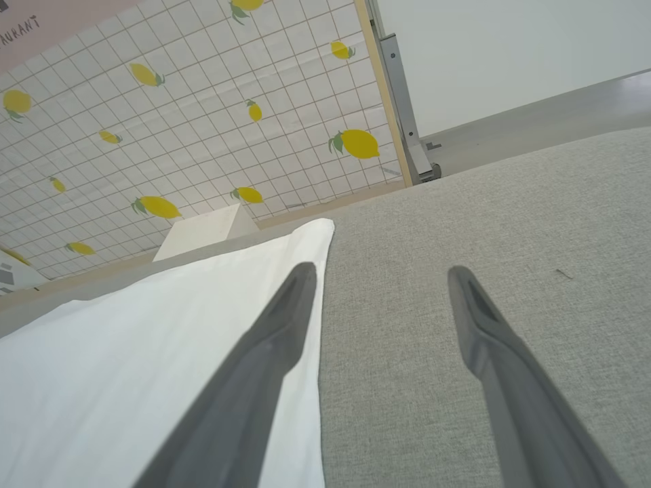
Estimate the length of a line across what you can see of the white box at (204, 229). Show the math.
Actual span ~ 23.5 cm
Edges: (163, 242), (250, 216)
Span in pixels = sqrt((250 - 163)**2 + (242 - 216)**2) = 91 px
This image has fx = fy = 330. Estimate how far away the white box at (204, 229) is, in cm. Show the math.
Depth = focal length * actual span / span in pixels = 330 * 23.5 / 91 = 85.2 cm
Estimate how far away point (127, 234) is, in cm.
95.0
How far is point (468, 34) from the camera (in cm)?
79.7
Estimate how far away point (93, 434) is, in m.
0.245
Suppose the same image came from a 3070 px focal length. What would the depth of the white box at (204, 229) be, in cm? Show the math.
Depth = focal length * actual span / span in pixels = 3070 * 23.5 / 91 = 792.8 cm
